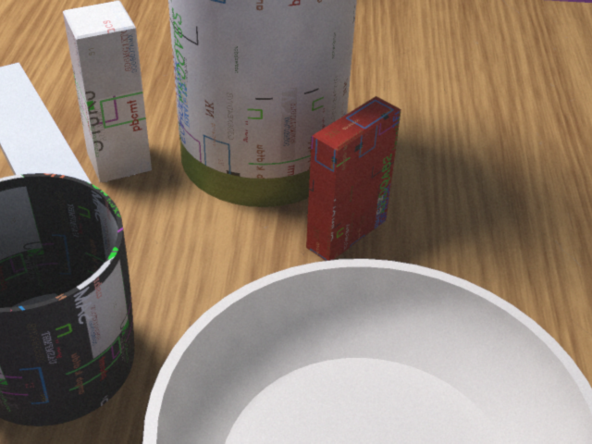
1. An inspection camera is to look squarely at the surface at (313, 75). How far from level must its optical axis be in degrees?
0
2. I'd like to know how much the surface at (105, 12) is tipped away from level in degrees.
0
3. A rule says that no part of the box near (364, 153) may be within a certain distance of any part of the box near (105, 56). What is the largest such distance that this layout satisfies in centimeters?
7.8
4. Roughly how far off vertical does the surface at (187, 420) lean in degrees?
34
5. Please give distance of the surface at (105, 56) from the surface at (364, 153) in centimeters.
10.2
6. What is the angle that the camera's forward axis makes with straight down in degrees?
47
